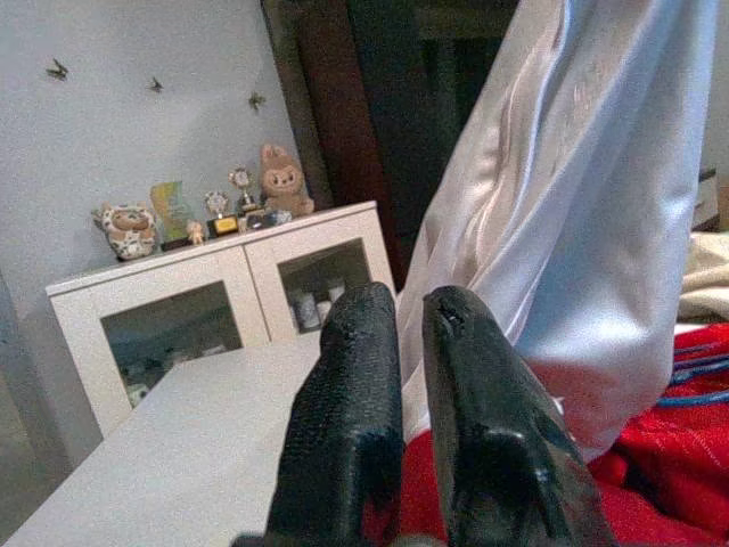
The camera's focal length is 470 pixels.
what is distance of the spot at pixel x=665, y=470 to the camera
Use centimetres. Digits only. 22.2
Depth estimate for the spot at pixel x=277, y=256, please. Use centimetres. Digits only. 107.3
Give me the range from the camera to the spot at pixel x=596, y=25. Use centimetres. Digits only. 12.7
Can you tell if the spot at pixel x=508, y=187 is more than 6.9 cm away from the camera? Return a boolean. true
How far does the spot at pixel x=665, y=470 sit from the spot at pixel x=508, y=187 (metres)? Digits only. 0.175
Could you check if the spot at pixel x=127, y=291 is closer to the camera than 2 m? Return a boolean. true
